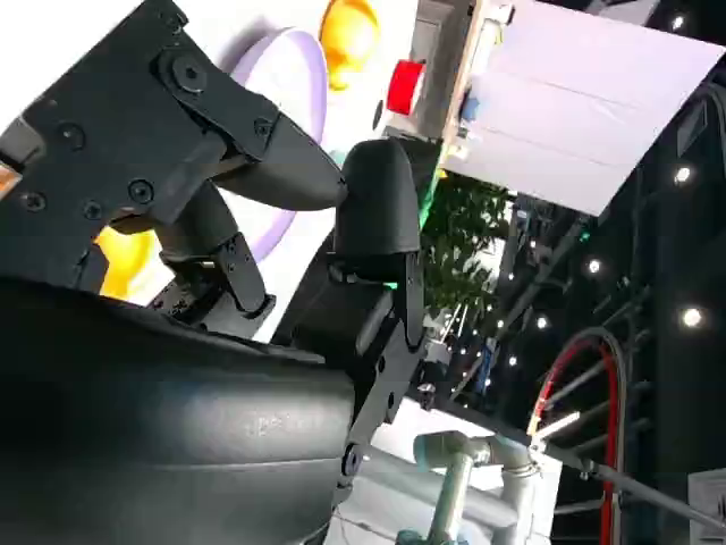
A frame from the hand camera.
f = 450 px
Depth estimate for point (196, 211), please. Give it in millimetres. 119 millimetres
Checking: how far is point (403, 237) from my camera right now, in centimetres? 13.7 centimetres
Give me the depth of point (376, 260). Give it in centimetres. 13.7 centimetres
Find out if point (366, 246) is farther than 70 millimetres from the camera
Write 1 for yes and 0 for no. 1
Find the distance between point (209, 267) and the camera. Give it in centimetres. 12.9 centimetres
